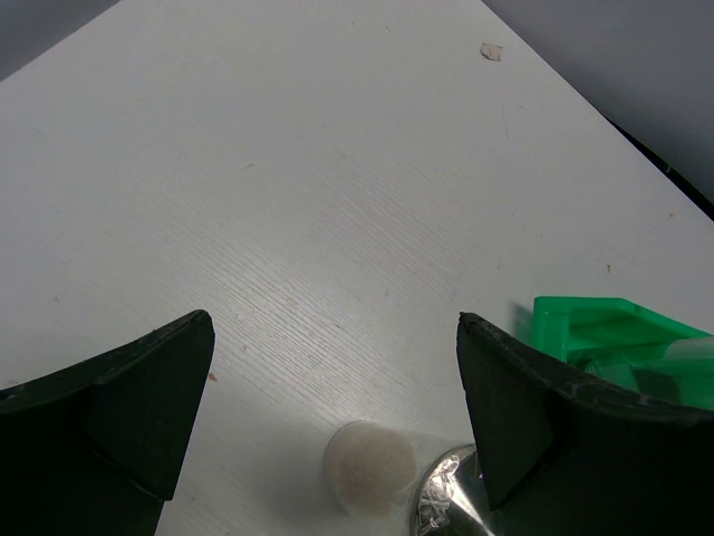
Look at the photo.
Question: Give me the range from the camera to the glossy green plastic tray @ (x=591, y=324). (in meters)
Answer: 0.389 m.

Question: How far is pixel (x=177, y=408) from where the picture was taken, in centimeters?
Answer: 11.9 cm.

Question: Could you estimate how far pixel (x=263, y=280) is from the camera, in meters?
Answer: 0.340 m.

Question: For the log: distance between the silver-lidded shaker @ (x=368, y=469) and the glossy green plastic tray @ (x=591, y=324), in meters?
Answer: 0.235 m.

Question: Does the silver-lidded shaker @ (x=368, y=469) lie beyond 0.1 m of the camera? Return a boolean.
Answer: True

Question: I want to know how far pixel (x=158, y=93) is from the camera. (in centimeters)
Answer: 34.9 cm.

